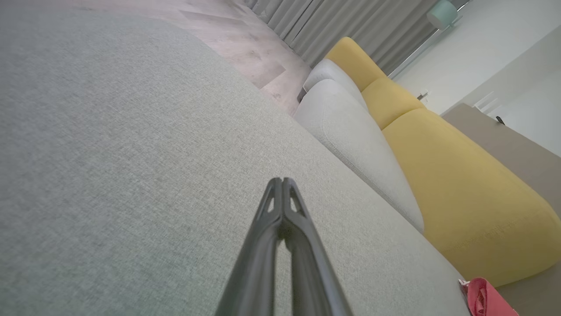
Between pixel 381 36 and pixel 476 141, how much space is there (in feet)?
8.09

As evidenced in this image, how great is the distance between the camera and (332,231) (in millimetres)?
252

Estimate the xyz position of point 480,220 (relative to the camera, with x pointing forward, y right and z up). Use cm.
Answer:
(67.0, 65.2, -17.5)

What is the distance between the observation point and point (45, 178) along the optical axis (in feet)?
0.38

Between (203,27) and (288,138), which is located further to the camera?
(203,27)

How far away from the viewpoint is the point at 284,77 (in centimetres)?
201.6

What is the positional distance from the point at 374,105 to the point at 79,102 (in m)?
2.15

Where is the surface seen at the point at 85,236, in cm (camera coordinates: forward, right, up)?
(11.5, -10.9, -3.9)

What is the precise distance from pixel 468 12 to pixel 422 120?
2.43 meters

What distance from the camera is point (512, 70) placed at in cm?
140.9

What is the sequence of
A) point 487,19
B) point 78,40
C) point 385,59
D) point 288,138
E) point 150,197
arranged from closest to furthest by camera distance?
1. point 150,197
2. point 78,40
3. point 288,138
4. point 487,19
5. point 385,59

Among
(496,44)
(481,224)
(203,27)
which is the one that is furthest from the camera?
(496,44)

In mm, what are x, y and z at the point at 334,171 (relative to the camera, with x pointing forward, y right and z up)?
(371, 93, -8)

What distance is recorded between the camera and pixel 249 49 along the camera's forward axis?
1.81 m

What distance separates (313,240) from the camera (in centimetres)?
6.9

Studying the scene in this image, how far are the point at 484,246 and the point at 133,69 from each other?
3.223 feet

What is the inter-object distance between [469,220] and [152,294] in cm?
92.2

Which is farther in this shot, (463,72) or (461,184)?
(463,72)

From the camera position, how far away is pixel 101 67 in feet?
0.63

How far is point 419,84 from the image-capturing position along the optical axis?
7.422 ft

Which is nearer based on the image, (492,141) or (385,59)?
(492,141)

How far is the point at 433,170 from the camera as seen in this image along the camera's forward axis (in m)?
0.96

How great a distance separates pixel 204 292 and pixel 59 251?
8.2 cm
